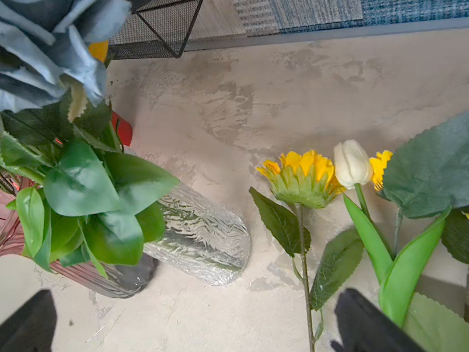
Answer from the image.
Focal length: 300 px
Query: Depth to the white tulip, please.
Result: Roughly 29.0 centimeters.
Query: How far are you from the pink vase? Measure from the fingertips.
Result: Roughly 33.5 centimeters.
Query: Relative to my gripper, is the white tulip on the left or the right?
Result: Right.
